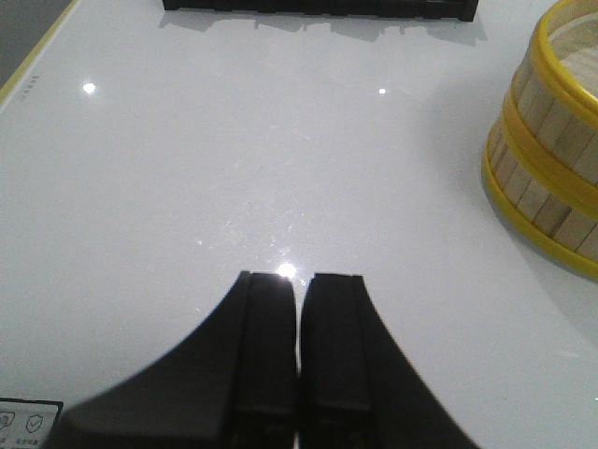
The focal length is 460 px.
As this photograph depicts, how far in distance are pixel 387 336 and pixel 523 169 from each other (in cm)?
30.6

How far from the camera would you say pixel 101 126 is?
45.8 centimetres

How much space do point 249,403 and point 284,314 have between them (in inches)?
0.97

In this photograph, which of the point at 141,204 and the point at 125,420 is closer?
the point at 125,420

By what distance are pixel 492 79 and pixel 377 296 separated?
30.9 centimetres

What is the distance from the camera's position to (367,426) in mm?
73

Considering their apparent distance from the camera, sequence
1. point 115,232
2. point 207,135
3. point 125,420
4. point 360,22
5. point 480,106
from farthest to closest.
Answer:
point 360,22
point 480,106
point 207,135
point 115,232
point 125,420

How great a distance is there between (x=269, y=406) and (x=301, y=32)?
1.829ft

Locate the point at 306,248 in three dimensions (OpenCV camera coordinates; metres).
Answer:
(0.006, 0.036, 0.365)

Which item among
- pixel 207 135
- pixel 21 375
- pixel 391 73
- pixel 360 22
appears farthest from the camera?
pixel 360 22

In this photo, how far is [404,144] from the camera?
44.4 cm

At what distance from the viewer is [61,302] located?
0.334 m

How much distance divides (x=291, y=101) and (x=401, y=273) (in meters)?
0.227

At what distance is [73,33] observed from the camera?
22.41 inches

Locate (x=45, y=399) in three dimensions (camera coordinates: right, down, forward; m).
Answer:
(-0.160, 0.123, 0.291)

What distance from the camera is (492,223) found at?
0.383 m

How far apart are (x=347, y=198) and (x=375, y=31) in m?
0.280

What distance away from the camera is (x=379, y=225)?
381mm

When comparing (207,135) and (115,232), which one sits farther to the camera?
(207,135)

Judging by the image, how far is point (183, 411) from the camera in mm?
65

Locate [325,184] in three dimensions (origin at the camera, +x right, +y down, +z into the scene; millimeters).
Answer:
(23, -17, 409)

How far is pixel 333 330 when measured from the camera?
0.299ft

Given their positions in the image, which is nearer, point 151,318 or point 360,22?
point 151,318
